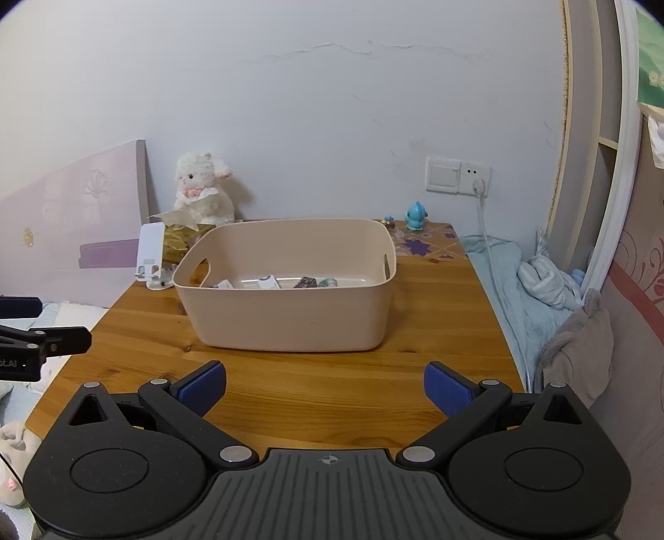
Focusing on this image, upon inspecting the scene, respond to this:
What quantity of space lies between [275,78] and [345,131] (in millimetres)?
221

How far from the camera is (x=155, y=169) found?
0.77 metres

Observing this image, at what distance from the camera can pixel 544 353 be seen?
45.5cm

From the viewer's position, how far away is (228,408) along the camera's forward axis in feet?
1.15

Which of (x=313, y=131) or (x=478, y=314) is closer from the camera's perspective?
(x=478, y=314)

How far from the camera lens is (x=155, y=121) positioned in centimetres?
67.8

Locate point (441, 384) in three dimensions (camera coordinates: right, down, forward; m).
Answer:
(0.044, 0.036, 0.114)

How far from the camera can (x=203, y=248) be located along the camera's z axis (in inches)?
18.86

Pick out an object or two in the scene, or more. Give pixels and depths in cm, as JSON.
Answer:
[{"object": "bin", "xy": [291, 320], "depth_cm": 36.7}]

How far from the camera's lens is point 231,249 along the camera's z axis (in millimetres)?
528

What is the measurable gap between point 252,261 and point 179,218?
233 mm

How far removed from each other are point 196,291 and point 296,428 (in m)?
0.20

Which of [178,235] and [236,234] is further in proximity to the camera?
[178,235]

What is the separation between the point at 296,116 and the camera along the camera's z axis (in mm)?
666

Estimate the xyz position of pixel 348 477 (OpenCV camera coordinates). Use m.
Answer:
(0.003, 0.035, 0.051)

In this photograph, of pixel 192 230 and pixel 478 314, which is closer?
pixel 478 314

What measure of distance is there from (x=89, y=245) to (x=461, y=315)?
1.11 meters

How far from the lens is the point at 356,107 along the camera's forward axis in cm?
64.2
